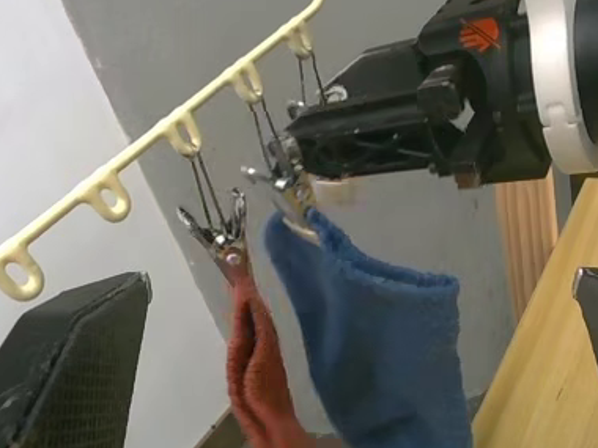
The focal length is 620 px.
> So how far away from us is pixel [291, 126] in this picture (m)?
0.222 meters or so.
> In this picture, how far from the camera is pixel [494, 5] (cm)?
Its depth is about 18.5 centimeters.
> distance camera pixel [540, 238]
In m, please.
0.545 meters or so.
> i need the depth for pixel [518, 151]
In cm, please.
About 19.5 centimeters.
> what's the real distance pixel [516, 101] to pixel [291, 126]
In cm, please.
I get 7.7 centimeters.
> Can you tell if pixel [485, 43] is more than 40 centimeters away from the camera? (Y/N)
N
